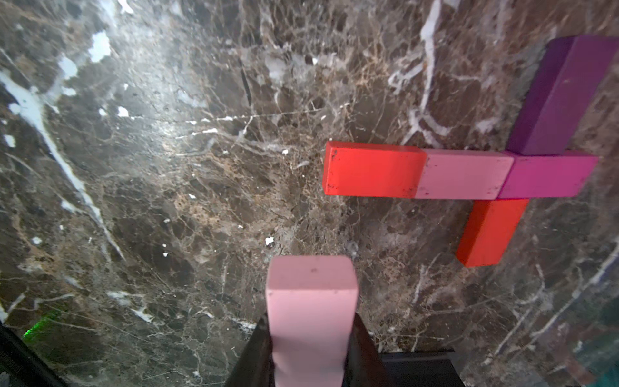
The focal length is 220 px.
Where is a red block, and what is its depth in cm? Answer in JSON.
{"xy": [366, 170], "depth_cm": 13.4}
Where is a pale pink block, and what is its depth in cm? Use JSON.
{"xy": [312, 289], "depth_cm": 6.8}
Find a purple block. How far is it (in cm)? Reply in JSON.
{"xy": [542, 176], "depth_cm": 14.8}
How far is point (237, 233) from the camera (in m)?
0.164
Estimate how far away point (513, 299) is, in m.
0.230
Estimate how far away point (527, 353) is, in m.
0.285
